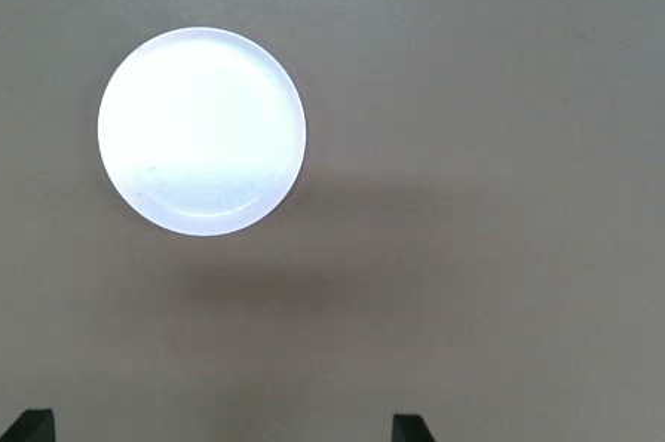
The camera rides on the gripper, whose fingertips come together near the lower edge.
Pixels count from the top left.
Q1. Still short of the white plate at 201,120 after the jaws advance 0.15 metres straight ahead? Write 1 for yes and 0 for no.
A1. 1

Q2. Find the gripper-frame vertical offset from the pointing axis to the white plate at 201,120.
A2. 4.2 inches up

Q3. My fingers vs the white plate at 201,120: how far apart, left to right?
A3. 1.8 inches to the left

